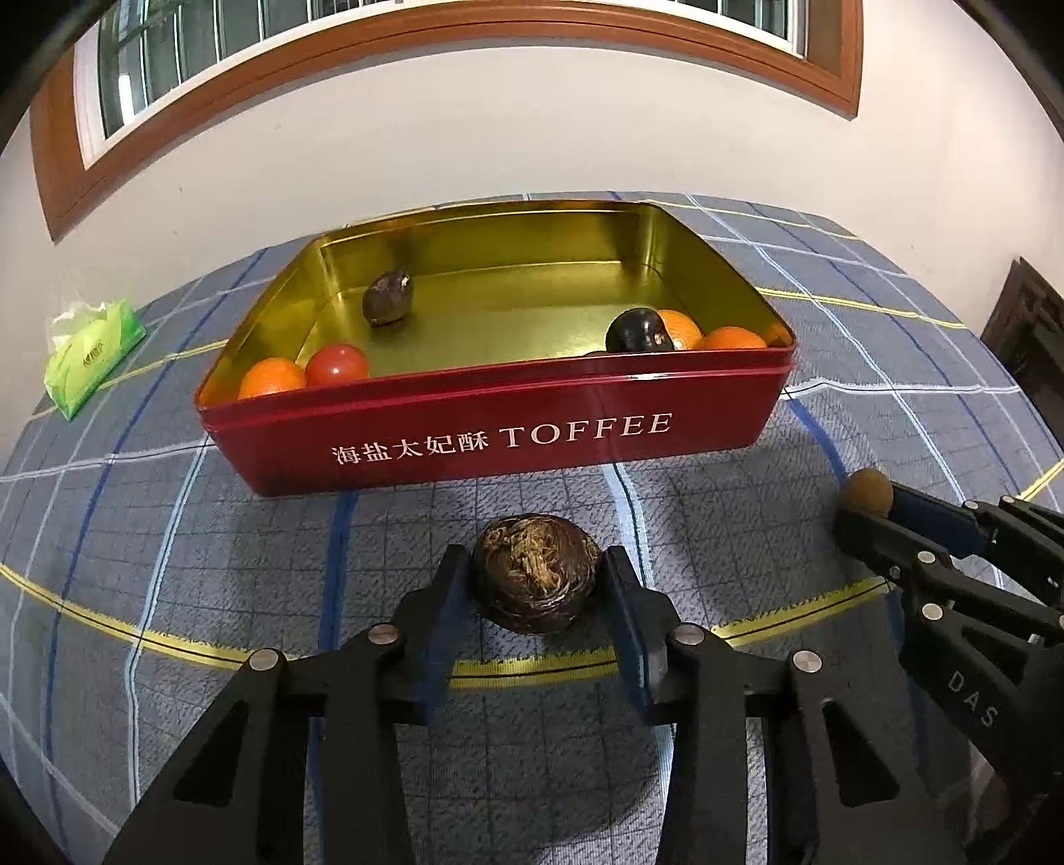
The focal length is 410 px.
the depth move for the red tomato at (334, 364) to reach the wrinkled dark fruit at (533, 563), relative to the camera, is closer
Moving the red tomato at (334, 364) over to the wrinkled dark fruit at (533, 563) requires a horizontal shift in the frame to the right.
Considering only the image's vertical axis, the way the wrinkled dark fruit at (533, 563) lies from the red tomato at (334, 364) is down.
